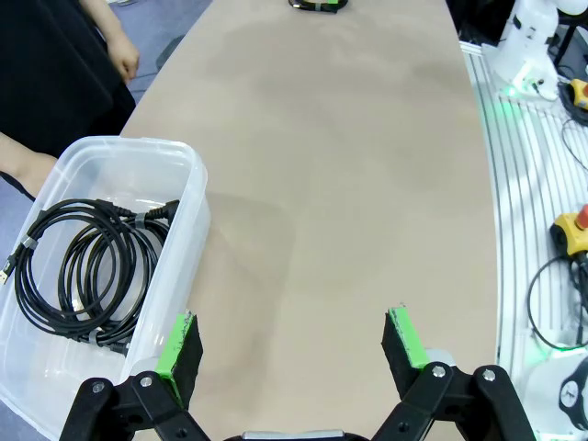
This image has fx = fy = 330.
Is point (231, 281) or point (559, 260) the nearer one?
Point (231, 281)
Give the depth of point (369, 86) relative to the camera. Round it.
52cm
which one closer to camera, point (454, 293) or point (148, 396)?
Point (148, 396)
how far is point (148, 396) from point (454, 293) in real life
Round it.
37cm
